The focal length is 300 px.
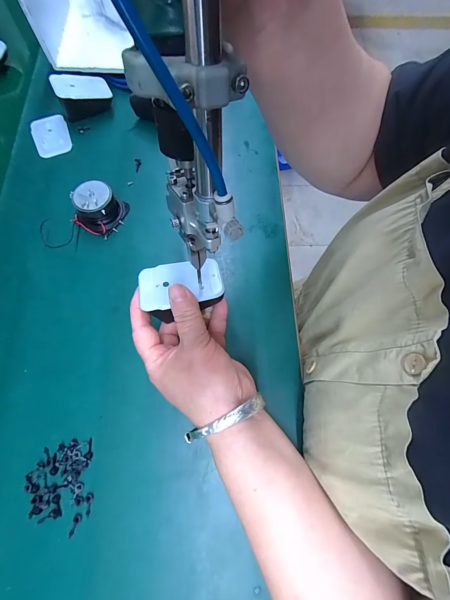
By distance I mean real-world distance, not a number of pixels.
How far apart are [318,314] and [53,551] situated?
30.4 cm

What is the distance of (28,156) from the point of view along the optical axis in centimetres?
38.8

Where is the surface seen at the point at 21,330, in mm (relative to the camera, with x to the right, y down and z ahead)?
(-215, 33, 314)

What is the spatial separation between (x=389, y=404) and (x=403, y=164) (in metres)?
0.17

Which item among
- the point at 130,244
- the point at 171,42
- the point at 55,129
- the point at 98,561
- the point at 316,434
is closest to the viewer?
the point at 171,42

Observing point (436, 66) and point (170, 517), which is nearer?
point (436, 66)

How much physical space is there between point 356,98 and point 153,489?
13.88 inches

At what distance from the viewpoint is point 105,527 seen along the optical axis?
0.836ft

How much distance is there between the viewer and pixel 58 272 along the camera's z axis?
1.110ft

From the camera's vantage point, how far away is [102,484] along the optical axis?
10.48 inches

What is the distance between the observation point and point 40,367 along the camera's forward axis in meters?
0.30

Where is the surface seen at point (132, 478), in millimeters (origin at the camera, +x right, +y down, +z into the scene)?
(-84, 161, 269)

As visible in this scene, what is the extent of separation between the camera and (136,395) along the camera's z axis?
0.29 metres

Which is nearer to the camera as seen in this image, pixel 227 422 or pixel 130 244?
pixel 227 422

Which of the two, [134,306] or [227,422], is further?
[134,306]

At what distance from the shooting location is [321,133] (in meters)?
0.21

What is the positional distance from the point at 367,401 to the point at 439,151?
173mm

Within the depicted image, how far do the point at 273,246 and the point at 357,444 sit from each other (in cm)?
23.0

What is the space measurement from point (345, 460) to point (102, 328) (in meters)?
0.26

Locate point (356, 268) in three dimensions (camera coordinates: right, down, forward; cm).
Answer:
(10.7, -2.6, 24.1)

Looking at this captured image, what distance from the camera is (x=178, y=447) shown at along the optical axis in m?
0.28

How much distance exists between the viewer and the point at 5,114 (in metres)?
0.52

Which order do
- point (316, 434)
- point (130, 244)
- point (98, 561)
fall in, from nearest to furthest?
point (316, 434) < point (98, 561) < point (130, 244)
